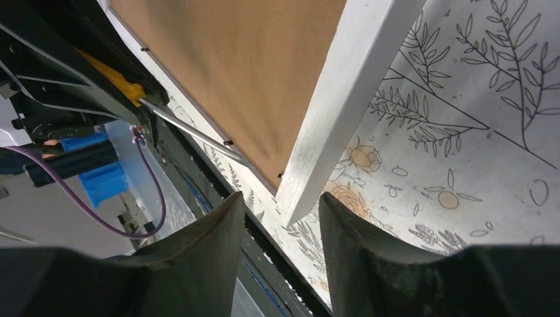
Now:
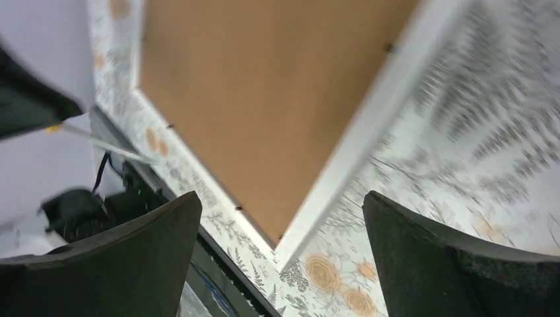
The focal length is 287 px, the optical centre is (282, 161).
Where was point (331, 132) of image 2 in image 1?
out of view
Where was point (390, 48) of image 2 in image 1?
out of view
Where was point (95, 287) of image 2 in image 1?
on the gripper
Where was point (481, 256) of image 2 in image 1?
on the gripper
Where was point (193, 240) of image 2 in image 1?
on the gripper
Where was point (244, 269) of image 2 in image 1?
[221, 168]
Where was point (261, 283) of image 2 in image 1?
[239, 184]
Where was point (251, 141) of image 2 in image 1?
out of view
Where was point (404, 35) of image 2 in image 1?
out of view
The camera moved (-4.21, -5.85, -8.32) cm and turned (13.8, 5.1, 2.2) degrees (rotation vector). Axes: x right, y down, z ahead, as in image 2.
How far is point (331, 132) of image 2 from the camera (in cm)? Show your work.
In image 1: out of view, so can't triangulate
Depth ≈ 21.2 cm
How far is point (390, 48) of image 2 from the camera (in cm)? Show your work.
In image 1: out of view, so can't triangulate
Depth ≈ 17.0 cm
